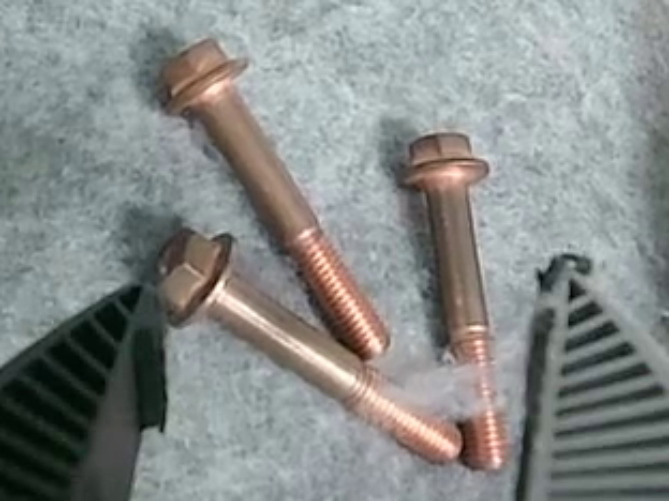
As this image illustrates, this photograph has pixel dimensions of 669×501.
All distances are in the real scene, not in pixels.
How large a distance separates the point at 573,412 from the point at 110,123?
131 mm

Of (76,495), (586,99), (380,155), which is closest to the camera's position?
(76,495)

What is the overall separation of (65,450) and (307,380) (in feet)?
0.373

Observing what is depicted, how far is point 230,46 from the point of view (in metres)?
0.234

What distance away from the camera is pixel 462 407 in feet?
0.747

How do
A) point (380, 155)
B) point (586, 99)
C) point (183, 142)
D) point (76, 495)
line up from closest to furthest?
point (76, 495) → point (183, 142) → point (380, 155) → point (586, 99)

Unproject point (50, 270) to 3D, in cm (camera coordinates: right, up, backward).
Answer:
(-5.6, -0.4, -18.6)

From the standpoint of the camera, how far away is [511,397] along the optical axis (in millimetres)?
236

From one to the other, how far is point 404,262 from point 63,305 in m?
0.088

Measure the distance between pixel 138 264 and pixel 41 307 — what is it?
23 millimetres

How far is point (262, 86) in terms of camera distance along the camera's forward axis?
235 millimetres

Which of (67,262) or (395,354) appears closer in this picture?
(67,262)

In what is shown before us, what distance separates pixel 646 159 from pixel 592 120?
0.022 meters

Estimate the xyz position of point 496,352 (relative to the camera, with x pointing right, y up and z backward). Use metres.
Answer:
(0.039, -0.024, -0.243)

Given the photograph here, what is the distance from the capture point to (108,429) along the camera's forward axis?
105 mm

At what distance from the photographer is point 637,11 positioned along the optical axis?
0.346m

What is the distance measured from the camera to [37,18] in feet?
0.674

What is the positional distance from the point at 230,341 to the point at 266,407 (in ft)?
0.050

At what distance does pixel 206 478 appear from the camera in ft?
0.624

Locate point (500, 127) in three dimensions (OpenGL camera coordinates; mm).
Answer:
(47, 35, -279)

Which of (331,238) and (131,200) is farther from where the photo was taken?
(331,238)

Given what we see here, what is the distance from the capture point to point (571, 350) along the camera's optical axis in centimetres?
11.8
